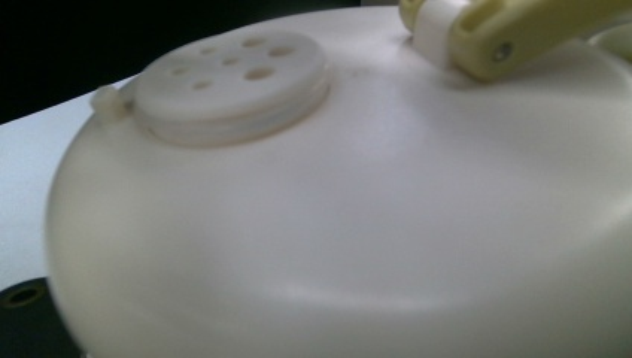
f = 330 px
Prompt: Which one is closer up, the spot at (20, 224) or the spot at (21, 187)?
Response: From the camera's viewpoint, the closer of the spot at (20, 224) and the spot at (21, 187) is the spot at (20, 224).

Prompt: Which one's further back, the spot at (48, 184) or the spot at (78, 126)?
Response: Measured from the camera, the farther of the spot at (48, 184) and the spot at (78, 126) is the spot at (78, 126).

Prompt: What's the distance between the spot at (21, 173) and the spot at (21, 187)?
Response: distance from the spot at (21, 173) to the spot at (21, 187) is roughly 2.1 cm

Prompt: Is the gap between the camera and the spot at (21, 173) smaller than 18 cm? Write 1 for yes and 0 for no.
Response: 0

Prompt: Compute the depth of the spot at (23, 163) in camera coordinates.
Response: The estimated depth of the spot at (23, 163) from the camera is 25.7 cm.

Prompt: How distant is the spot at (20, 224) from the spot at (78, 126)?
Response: The distance of the spot at (78, 126) from the spot at (20, 224) is about 12.7 cm.

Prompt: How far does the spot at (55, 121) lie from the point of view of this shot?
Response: Along the camera's viewing axis, the spot at (55, 121) is 30.9 cm out.

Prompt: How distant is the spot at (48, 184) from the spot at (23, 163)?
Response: Measured point to point, the spot at (23, 163) and the spot at (48, 184) are 5.2 cm apart.

